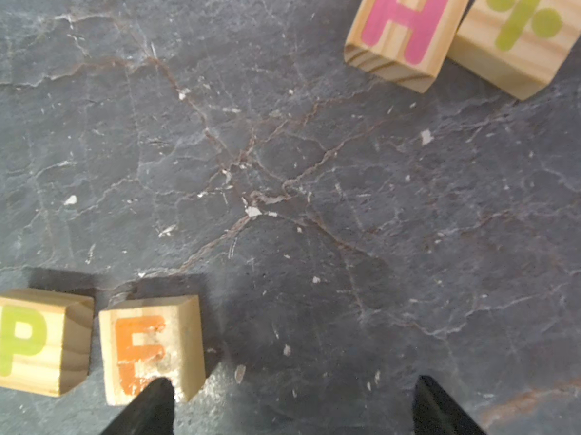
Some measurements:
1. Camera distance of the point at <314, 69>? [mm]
Approximately 116 mm.
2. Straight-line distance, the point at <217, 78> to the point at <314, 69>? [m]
It's about 0.036 m.
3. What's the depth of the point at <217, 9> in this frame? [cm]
Looks like 12.1 cm.
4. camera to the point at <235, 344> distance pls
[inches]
Roughly 4.7 in.
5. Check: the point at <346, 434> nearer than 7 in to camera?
yes
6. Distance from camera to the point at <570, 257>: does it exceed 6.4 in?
no
